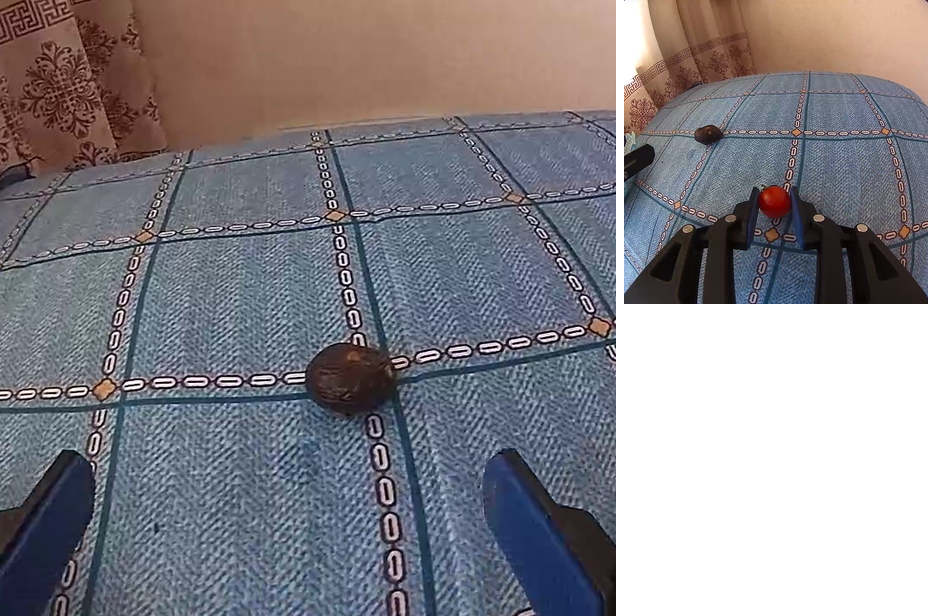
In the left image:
Could you tell me whether the dark wrinkled avocado seen at 349,380 would fit into a gap 8 centimeters wide? Return a boolean.

true

what is distance of the dark wrinkled avocado seen at 349,380 to the camera

20.7 centimeters

